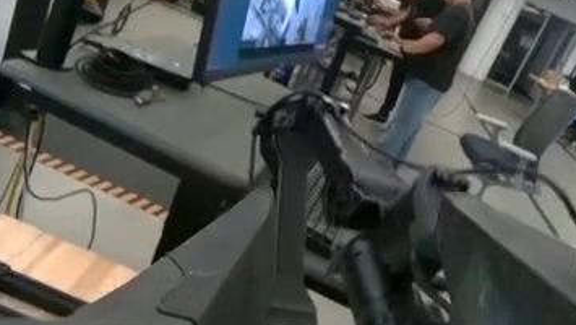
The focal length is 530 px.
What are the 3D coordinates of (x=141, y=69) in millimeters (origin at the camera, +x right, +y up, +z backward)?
(-279, 181, -1014)

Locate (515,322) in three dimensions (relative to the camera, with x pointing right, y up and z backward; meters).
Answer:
(0.033, -0.023, -0.075)

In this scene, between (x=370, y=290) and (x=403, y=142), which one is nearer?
(x=370, y=290)

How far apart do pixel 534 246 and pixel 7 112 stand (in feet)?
9.712

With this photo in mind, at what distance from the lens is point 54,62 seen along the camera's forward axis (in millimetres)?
931

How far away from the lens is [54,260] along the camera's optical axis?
73.5cm

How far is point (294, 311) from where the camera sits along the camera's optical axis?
56.3 cm

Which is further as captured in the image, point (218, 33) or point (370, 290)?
point (218, 33)

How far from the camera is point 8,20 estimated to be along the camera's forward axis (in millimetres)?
2855

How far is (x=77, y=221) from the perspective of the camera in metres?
2.152

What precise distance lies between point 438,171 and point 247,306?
12.09 inches

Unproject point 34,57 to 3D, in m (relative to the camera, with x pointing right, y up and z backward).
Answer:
(-0.444, 0.185, -0.930)

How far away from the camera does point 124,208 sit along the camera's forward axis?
2.342 m

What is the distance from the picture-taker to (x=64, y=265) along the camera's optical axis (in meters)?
0.733

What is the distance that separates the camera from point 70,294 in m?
0.675

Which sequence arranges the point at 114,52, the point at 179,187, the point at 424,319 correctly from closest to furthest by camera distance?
the point at 424,319 < the point at 179,187 < the point at 114,52

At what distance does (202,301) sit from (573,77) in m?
6.077

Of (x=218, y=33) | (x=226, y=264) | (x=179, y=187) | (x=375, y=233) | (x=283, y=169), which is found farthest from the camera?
(x=179, y=187)

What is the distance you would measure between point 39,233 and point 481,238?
2.599 feet

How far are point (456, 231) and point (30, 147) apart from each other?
112.6cm

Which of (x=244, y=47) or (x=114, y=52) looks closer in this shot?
(x=244, y=47)

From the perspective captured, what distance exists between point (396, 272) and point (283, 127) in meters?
0.300

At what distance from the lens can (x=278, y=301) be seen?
1.848ft
